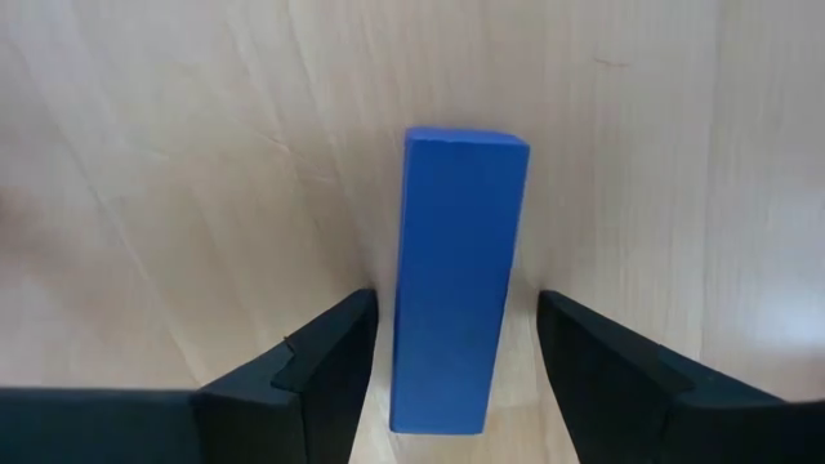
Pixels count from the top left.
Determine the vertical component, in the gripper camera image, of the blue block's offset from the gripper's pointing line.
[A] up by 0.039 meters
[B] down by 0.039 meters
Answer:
A
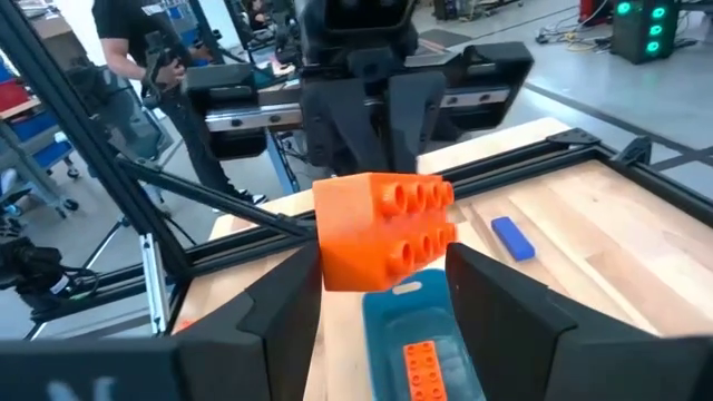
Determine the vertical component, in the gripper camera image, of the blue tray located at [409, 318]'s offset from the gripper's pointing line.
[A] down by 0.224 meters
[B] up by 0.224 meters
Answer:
A
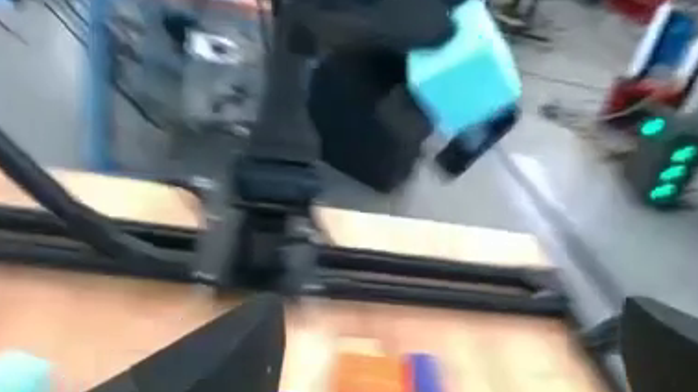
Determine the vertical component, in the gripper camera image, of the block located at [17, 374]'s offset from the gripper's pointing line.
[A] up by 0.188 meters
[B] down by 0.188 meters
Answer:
B
